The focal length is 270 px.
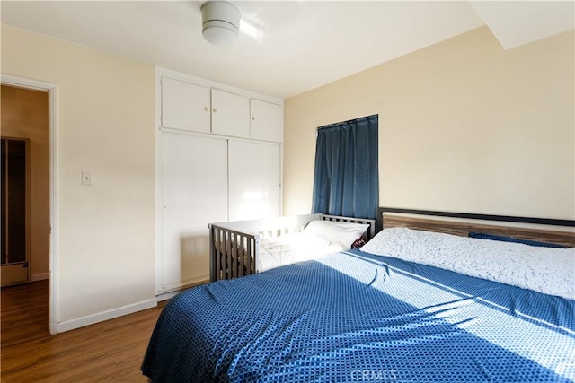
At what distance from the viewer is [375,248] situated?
7.23 feet

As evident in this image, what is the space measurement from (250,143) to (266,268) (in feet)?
6.09

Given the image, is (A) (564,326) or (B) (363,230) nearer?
(A) (564,326)

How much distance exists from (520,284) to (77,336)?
3101mm

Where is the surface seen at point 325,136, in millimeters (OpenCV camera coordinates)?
(450, -646, 3199)

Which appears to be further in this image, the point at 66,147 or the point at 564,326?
the point at 66,147

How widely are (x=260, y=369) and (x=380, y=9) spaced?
214cm

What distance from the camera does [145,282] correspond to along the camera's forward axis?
2.68m

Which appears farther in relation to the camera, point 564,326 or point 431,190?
point 431,190

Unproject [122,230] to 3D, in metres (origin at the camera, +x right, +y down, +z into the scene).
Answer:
(-1.54, 0.37, 2.54)

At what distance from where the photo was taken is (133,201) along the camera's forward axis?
2.59 meters

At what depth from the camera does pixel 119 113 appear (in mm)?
2510

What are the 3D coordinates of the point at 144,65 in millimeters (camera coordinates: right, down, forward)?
(-1396, -1226, 2646)

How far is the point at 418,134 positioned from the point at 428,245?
1011 millimetres

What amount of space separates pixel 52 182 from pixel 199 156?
128 cm

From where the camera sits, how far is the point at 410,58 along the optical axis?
8.00 feet

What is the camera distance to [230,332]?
1099 millimetres

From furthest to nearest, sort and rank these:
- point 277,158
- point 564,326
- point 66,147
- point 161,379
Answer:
point 277,158
point 66,147
point 161,379
point 564,326

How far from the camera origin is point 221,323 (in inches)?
45.9

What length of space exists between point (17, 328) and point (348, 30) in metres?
3.59

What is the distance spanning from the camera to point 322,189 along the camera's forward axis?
3.24 meters

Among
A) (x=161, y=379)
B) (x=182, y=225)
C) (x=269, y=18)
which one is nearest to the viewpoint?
(x=161, y=379)

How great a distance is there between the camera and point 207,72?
112 inches
